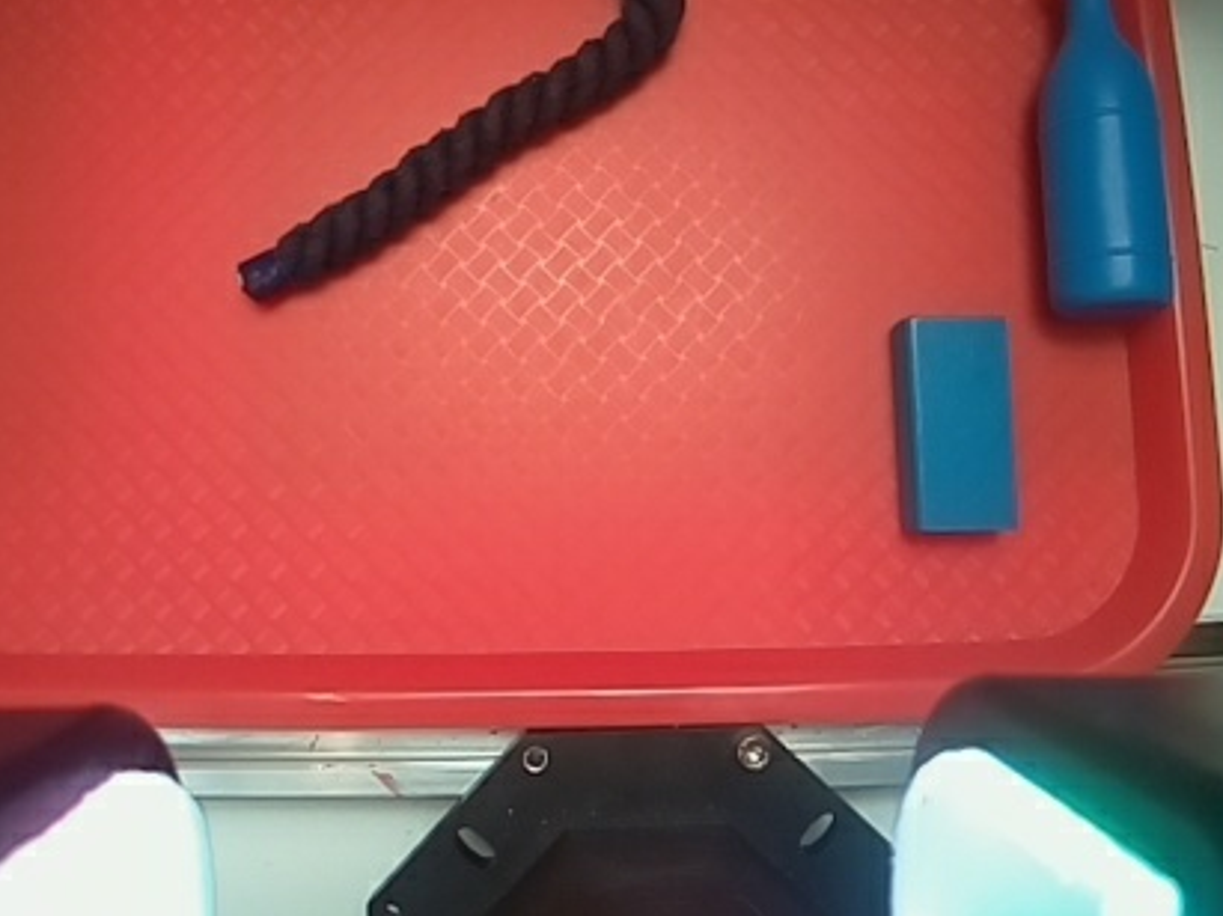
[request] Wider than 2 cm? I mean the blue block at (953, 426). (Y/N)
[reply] Y
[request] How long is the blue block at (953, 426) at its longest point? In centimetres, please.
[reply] Somewhere around 6 cm.
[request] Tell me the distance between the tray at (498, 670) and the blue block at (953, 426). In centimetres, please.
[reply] It comes to 15 cm.
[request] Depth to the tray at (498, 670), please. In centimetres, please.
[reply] Maybe 28 cm.
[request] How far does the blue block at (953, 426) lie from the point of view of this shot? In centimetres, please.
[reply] Estimated at 29 cm.
